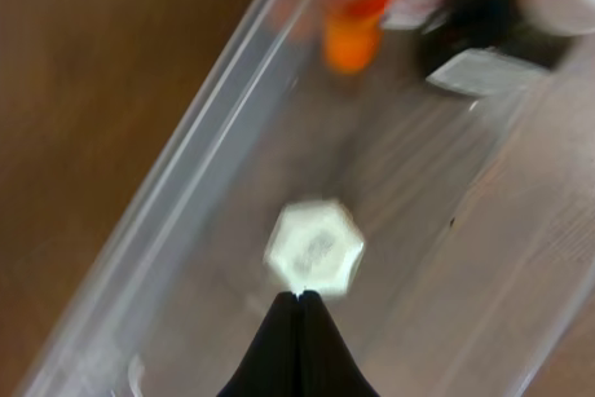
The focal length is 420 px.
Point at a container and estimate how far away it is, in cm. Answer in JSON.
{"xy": [492, 188], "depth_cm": 22.8}
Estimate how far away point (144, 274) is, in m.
0.23
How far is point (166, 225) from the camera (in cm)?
23.3
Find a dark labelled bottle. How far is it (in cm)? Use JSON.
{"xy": [501, 32], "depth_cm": 14.9}
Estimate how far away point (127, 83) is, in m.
0.23
